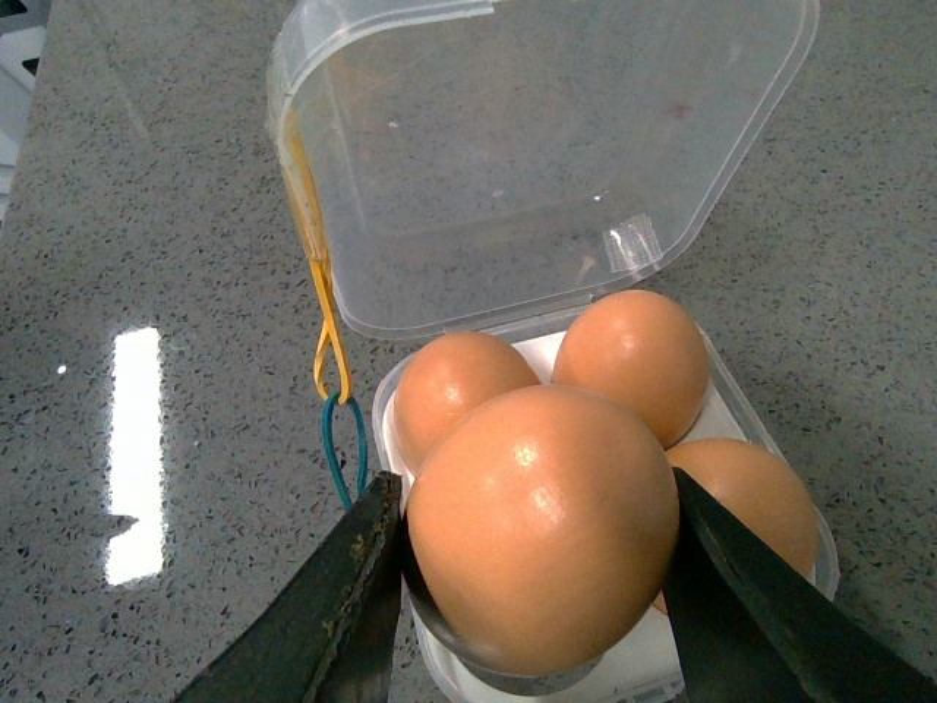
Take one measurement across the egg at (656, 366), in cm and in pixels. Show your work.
True size ~ 4.0 cm
Edges: (576, 319), (705, 395)
Apparent size = sqrt((705 - 576)**2 + (395 - 319)**2) = 150 px
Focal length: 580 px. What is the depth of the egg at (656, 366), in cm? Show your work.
Distance = focal length * true size / apparent size = 580 * 4.0 / 150 = 15.5 cm
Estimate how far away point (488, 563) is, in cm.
7.5
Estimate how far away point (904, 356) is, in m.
0.214
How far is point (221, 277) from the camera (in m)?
0.248
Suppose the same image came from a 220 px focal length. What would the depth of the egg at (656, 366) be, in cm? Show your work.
Distance = focal length * true size / apparent size = 220 * 4.0 / 150 = 5.9 cm
